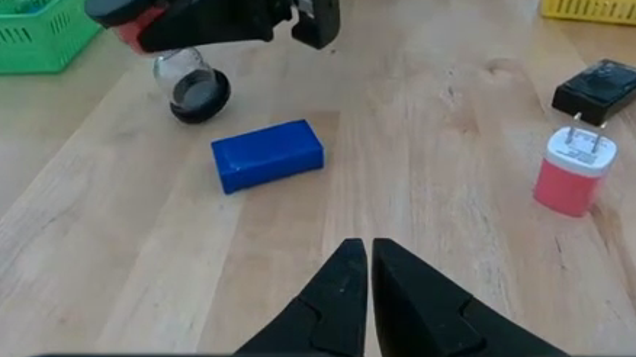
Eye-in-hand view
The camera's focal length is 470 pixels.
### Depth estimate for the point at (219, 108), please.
33.5 centimeters

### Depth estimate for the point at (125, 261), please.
24.1 centimeters

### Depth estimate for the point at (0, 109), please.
36.5 centimeters

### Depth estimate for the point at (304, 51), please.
40.6 centimeters

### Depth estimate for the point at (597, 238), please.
23.2 centimeters

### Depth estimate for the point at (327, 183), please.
27.6 centimeters

